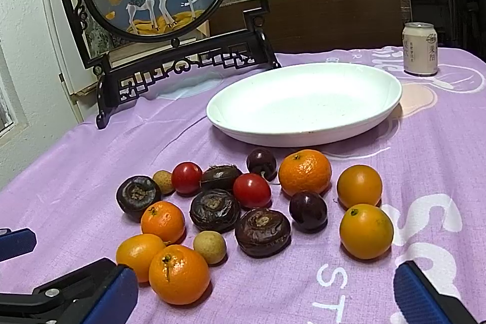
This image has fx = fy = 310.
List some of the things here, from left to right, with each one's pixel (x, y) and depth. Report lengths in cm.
1. red cherry tomato: [186, 176], 28.7 cm
2. red cherry tomato: [251, 190], 25.5 cm
3. white oval plate: [308, 104], 42.0 cm

